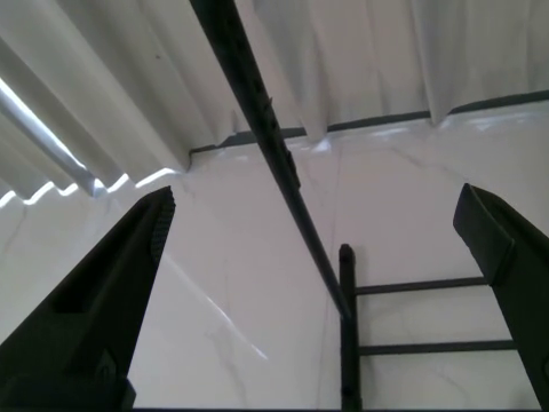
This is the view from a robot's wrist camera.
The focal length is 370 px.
The distance from the camera to the point at (63, 191) is 1.581 m.
The direct distance between the point at (370, 204) and the point at (127, 123) works out to 0.869 m.
Looking through the camera, the point at (127, 123) is about 1.299 m away.
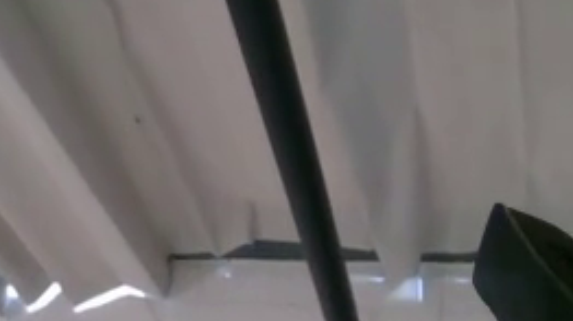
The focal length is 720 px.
The distance from the camera to the point at (512, 193) is 1.339 m.
The direct distance between the point at (184, 232) and the point at (344, 62) works out to 0.578 m.
Looking through the camera, the point at (556, 103) is about 1.209 m away.
